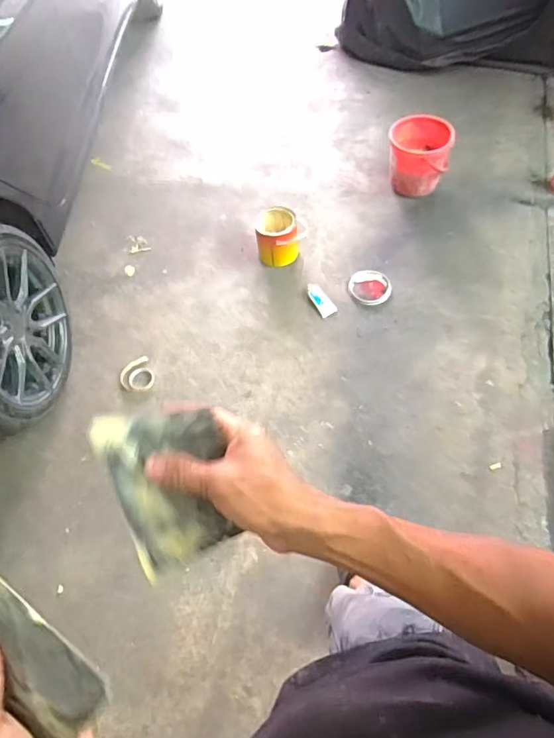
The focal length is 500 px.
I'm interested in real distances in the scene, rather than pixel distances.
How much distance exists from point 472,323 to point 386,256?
0.416m

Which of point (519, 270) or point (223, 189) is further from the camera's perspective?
point (223, 189)

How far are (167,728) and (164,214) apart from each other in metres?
1.724

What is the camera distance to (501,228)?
6.332 ft

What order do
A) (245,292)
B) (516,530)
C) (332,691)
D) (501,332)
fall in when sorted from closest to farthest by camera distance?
1. (332,691)
2. (516,530)
3. (501,332)
4. (245,292)

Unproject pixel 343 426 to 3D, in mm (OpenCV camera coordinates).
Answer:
(205, 178, 1540)

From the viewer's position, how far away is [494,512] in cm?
142.2

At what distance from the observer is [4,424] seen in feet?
4.290

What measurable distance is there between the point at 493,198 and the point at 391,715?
2.036 meters

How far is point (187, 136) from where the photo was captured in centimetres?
234.7

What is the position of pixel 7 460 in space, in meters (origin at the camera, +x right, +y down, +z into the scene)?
(-0.820, 0.279, 1.525)

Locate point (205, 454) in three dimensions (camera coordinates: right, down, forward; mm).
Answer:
(-59, 71, 415)

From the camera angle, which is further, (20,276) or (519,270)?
(519,270)

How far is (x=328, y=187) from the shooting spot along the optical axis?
2.068m

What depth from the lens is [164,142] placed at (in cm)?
232.7

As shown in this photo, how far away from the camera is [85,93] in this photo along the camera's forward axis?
1822 millimetres

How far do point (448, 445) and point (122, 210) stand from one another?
1.559m

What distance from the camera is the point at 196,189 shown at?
2.142m

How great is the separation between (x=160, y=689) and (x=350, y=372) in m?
1.021

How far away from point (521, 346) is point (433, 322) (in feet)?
0.974

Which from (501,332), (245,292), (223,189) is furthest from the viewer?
(223,189)

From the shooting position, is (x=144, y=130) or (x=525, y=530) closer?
(x=525, y=530)

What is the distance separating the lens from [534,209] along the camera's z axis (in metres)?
1.981
